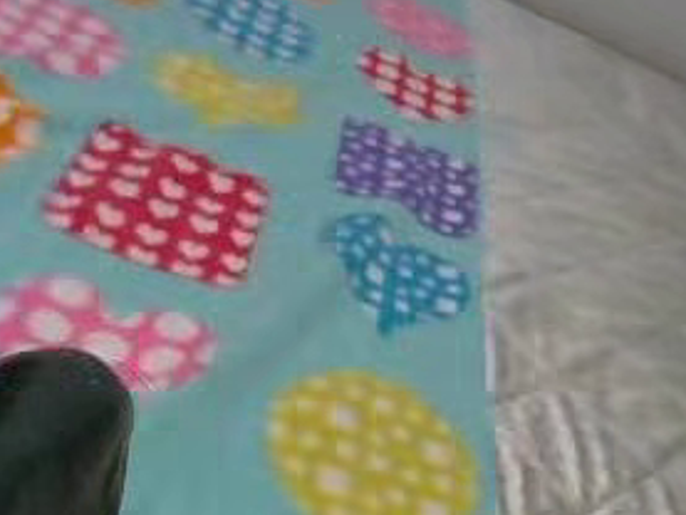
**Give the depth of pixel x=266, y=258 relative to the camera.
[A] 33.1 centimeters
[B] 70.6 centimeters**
[B] 70.6 centimeters

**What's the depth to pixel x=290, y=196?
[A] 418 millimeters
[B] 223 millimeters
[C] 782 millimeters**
[C] 782 millimeters

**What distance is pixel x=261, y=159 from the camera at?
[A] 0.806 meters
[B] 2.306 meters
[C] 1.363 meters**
[A] 0.806 meters

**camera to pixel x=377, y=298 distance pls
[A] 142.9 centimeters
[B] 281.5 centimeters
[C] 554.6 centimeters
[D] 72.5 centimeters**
[D] 72.5 centimeters

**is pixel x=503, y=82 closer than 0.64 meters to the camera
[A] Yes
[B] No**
[B] No

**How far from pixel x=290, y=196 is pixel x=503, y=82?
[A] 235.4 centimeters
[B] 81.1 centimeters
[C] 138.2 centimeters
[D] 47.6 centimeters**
[D] 47.6 centimeters

